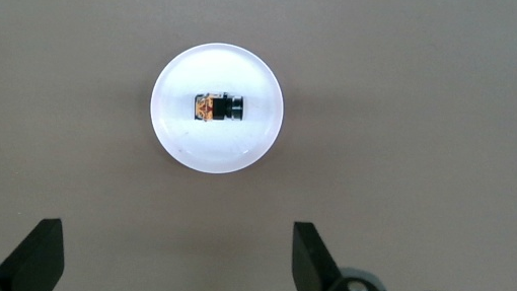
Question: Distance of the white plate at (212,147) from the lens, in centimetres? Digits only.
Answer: 57

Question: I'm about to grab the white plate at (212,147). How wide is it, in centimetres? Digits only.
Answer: 18

